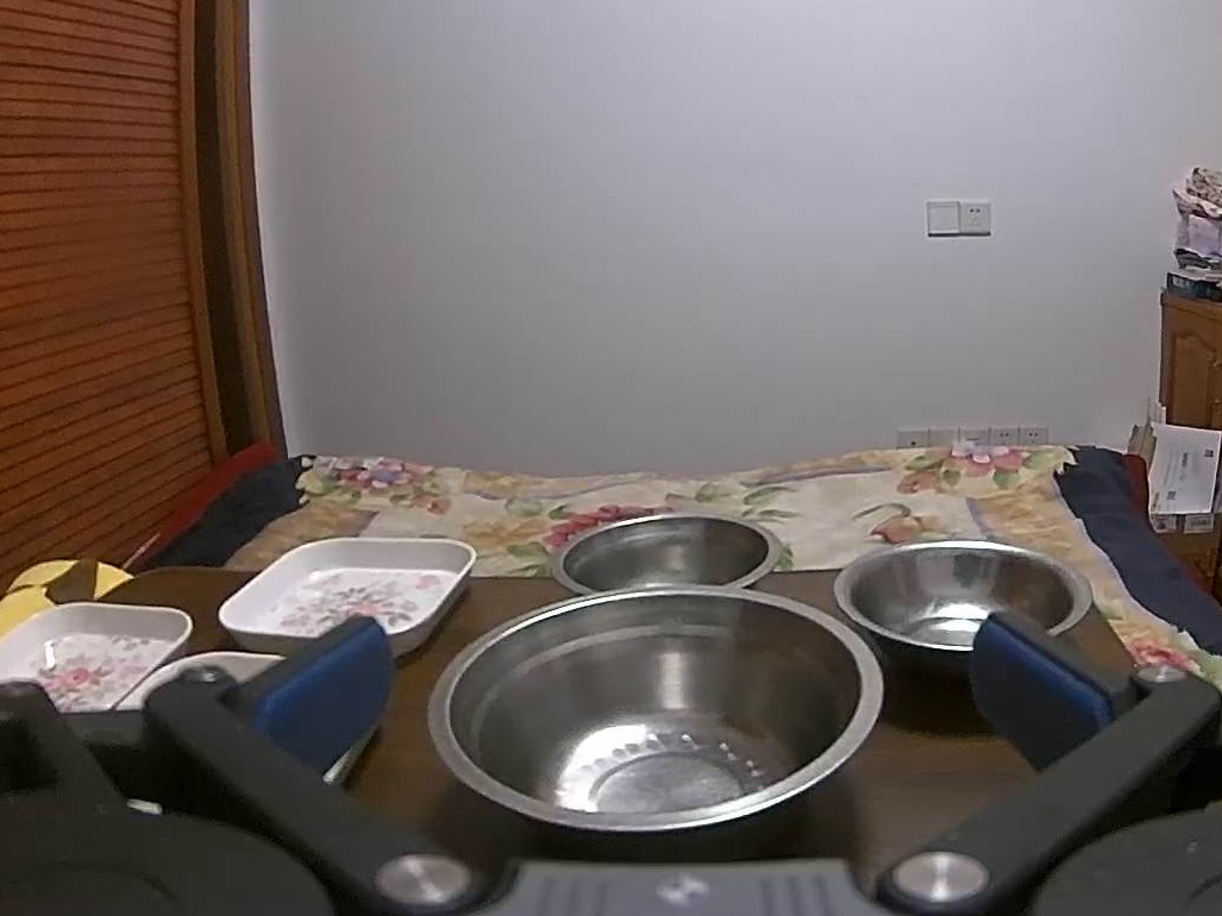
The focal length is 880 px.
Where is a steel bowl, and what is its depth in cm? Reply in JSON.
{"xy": [646, 550], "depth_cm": 54.3}
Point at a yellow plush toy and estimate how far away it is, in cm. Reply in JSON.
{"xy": [77, 582], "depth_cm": 67.7}
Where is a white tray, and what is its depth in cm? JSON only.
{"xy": [85, 652], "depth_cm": 45.7}
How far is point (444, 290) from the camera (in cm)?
237.2
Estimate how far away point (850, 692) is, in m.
0.315
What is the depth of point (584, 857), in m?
0.253
